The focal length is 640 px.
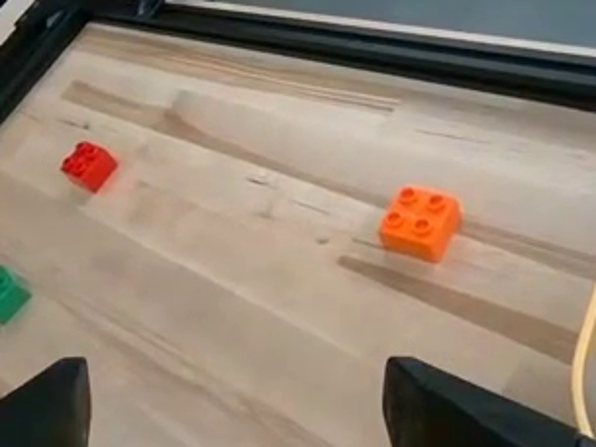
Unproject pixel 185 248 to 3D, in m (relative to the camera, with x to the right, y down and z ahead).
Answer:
(-0.077, 0.017, 0.427)

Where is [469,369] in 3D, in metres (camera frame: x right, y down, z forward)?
(0.081, 0.071, 0.322)

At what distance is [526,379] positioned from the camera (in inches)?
12.27

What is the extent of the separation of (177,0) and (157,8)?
20mm

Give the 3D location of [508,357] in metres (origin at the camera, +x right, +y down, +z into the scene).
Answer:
(0.098, 0.065, 0.320)

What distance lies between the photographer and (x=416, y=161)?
1.329ft

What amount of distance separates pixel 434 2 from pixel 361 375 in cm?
162.5

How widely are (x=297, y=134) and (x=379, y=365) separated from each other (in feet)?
0.60

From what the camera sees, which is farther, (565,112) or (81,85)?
(81,85)

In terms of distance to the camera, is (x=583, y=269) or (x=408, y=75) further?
(x=408, y=75)

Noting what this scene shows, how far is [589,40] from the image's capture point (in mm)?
1551

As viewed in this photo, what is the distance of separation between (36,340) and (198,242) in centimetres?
13.7

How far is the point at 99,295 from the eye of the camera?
1.403 feet

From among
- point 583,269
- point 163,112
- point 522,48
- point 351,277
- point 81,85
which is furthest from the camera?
point 81,85

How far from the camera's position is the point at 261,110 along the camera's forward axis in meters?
0.48

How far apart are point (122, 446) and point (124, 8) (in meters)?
0.43

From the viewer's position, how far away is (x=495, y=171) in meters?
0.38

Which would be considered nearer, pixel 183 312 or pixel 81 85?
pixel 183 312

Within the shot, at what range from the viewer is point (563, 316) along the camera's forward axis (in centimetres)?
32.4

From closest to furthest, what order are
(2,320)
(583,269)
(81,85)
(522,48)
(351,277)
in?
(583,269) → (351,277) → (522,48) → (2,320) → (81,85)

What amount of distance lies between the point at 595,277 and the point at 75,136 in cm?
41.0

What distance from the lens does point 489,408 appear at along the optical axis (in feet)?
0.28

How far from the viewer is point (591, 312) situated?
20.0 cm
